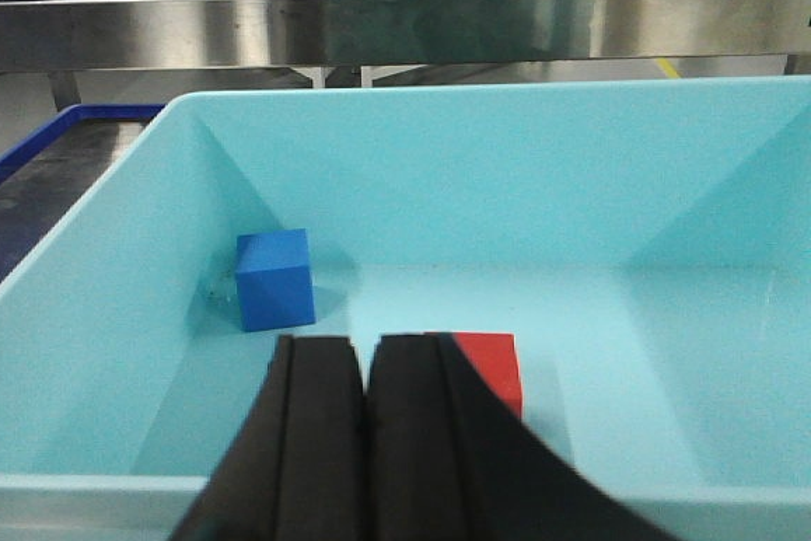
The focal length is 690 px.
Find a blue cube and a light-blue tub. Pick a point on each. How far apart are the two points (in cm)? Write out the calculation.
Blue cube: at (275, 279), depth ≈ 31.8 cm
Light-blue tub: at (67, 299), depth ≈ 22.9 cm
Offset in the image plane ≈ 5.7 cm
Depth offset = 31.8 − 22.9 = 8.9 cm
Total distance = √(offset in the image plane² + depth offset²) = √(5.7² + 8.9²) = 10.6 cm
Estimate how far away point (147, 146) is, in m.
0.30
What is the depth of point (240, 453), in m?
0.08
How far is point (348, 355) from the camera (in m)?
0.10
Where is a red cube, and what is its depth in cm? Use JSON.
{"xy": [496, 366], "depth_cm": 25.0}
